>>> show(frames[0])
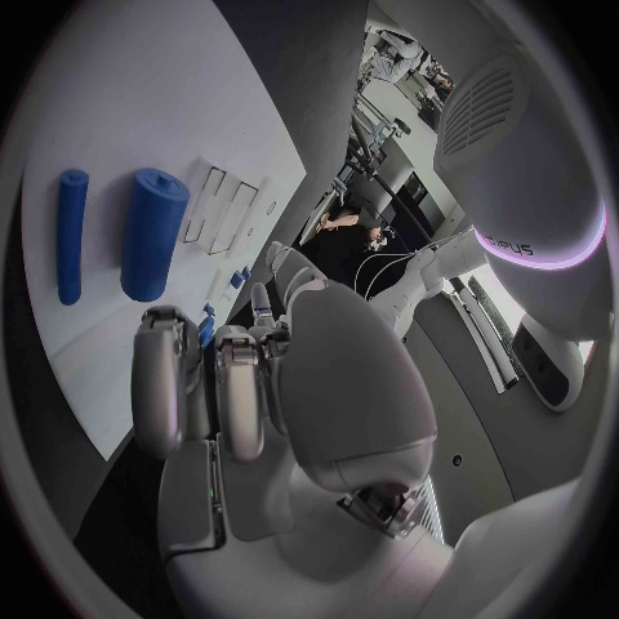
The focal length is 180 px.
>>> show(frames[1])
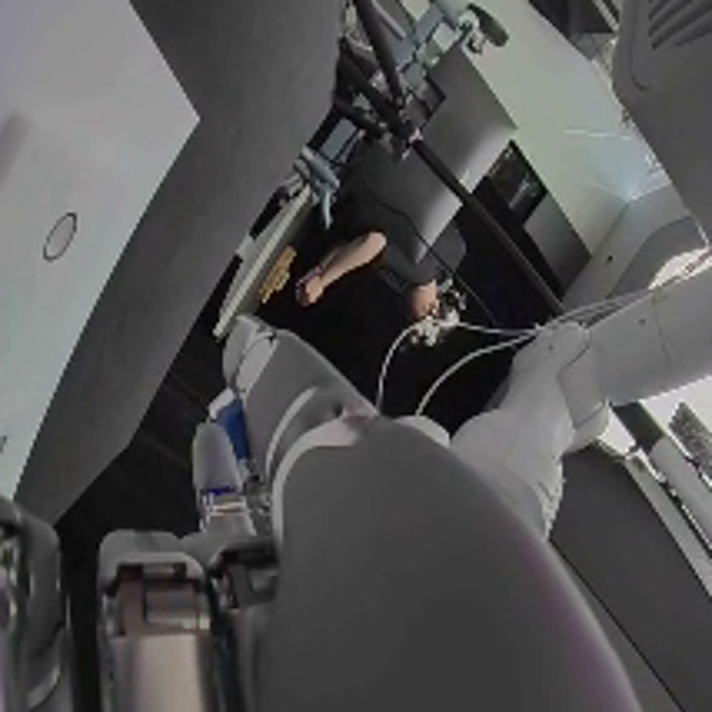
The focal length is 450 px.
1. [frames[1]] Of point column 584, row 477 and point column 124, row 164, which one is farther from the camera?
Point column 584, row 477.
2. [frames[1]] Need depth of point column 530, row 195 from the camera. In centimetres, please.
Around 360.1cm.
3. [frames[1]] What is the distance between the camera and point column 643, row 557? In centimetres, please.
Around 185.7cm.
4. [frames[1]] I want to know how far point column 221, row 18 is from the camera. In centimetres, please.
Around 23.4cm.
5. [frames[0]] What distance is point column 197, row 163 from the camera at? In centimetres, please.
Around 9.6cm.
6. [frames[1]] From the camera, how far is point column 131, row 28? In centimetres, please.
Around 16.1cm.
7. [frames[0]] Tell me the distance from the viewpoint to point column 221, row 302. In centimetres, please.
Around 32.6cm.
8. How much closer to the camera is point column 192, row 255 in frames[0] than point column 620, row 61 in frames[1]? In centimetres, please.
4.1cm.
